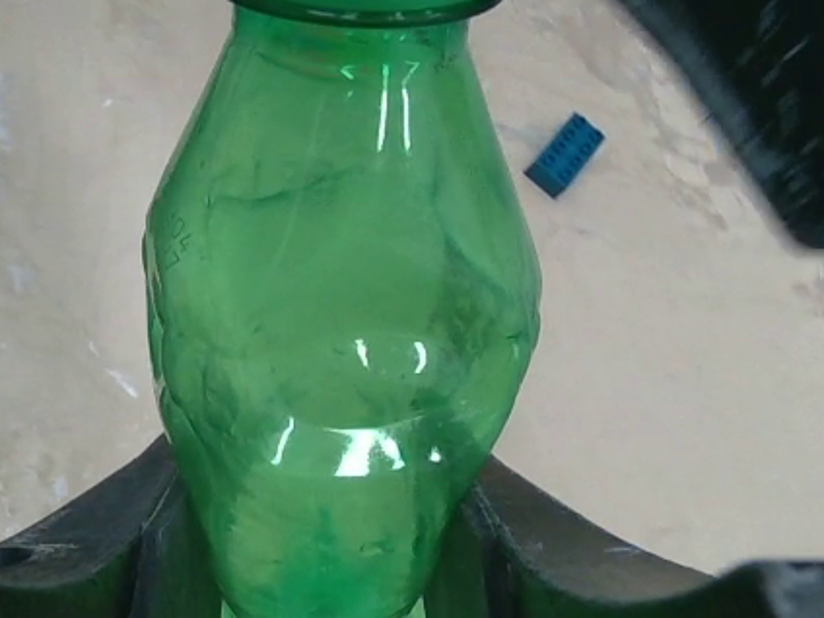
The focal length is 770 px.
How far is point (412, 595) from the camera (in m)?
0.111
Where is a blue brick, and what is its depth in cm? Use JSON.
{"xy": [578, 140], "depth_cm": 57.7}
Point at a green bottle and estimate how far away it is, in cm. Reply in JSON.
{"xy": [341, 261], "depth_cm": 8.5}
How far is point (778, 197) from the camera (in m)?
0.088
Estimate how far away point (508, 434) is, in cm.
50.7
